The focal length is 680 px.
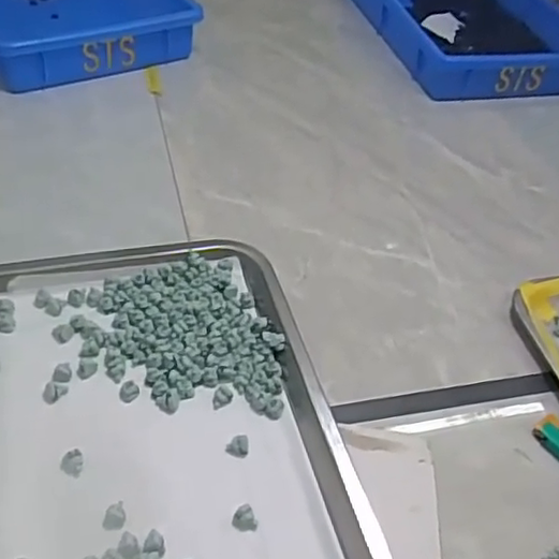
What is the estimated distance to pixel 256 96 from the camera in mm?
805

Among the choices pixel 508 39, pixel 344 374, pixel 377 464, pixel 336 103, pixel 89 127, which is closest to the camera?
pixel 377 464

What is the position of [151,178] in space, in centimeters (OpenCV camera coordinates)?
(-12.5, -9.9, 66.4)

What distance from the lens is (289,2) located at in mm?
1047

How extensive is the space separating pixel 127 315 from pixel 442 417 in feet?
0.816

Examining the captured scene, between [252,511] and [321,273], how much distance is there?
0.767 ft

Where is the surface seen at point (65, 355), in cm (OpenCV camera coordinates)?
(-15.4, 5.5, 49.0)

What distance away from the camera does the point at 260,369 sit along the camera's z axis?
49.0 cm

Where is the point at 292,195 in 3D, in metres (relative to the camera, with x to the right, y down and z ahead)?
(0.013, -0.082, 0.664)

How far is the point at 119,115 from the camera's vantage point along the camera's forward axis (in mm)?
746

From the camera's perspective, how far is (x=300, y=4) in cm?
104.2

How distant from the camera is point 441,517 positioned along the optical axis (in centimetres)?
43.7

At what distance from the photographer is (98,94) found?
0.773 m

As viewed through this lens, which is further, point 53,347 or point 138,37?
point 138,37

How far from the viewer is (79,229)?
604mm

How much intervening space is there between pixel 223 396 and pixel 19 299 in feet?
0.591

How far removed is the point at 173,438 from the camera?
451 millimetres

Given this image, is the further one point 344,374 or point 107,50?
point 107,50

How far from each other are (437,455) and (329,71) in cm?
56.9

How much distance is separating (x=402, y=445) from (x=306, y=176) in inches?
12.40

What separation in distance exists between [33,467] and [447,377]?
0.304 meters

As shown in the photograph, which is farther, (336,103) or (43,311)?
(336,103)

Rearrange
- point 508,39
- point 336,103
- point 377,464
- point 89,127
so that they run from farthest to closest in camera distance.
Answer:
point 508,39 → point 336,103 → point 89,127 → point 377,464
